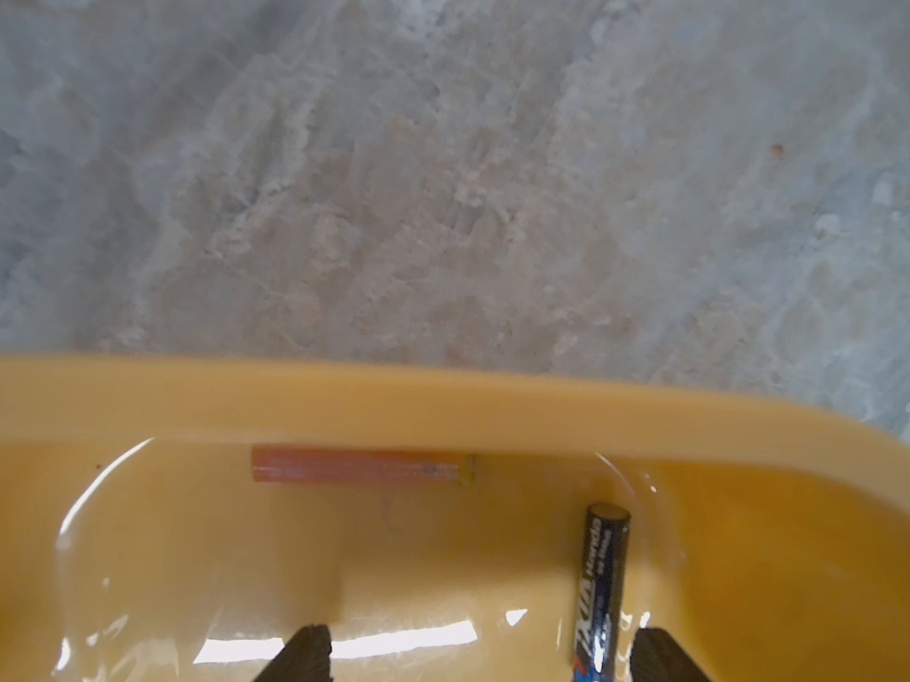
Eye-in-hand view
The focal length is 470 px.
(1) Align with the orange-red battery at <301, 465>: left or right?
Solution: left
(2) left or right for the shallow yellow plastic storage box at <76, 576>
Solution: left
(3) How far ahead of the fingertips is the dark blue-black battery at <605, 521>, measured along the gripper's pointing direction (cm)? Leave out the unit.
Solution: 2.0
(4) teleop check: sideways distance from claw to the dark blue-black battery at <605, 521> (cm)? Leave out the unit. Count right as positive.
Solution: 2.8
